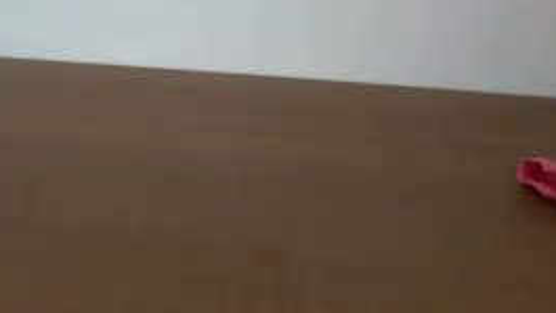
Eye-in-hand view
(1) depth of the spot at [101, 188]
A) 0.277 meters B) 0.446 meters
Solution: B)
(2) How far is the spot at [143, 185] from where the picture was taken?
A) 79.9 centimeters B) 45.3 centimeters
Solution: B)
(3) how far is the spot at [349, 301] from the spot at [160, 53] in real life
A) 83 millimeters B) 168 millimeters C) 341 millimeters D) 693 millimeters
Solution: C)
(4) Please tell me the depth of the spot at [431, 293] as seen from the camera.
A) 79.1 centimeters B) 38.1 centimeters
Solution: B)
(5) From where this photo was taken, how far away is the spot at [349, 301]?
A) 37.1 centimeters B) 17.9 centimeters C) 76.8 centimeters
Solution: A)
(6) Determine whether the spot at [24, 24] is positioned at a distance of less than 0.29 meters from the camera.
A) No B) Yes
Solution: A)
